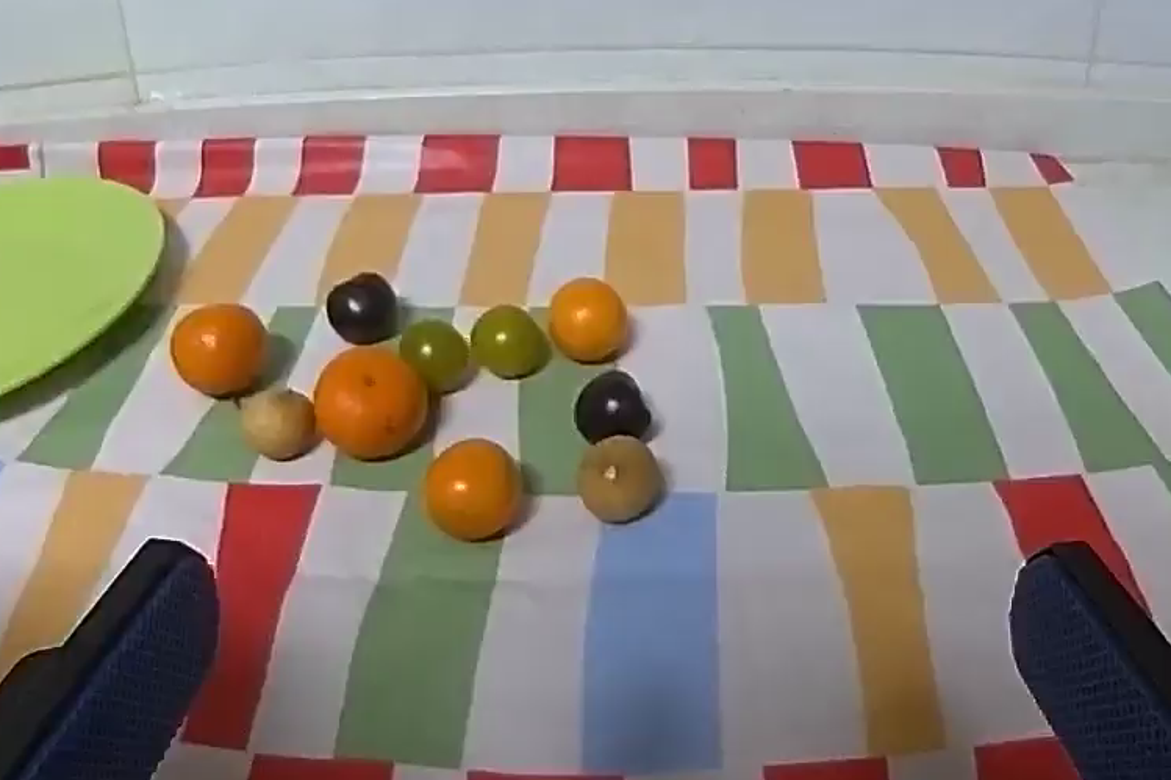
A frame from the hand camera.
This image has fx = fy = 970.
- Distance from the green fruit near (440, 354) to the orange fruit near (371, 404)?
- Estimated: 44 mm.
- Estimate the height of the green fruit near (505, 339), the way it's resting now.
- Its top is 20 mm up.
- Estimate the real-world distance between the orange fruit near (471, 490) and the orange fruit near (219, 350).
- Estimated: 128 mm.
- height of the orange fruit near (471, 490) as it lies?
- It stands 24 mm high.
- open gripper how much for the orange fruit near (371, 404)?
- Close to 42 mm.
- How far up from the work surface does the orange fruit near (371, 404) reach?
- It stands 33 mm high.
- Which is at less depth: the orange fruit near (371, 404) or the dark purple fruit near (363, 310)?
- The orange fruit, it seems.
